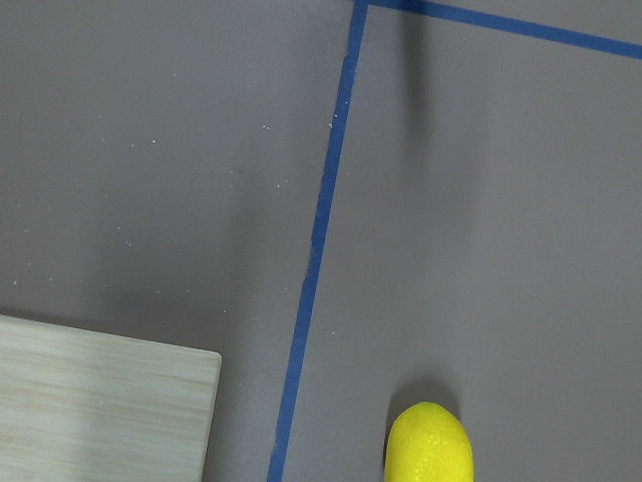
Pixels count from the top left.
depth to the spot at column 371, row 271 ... 324 millimeters
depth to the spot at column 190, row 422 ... 303 millimeters
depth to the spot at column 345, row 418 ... 322 millimeters
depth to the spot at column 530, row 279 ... 327 millimeters
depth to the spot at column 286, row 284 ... 322 millimeters
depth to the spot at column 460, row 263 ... 326 millimeters
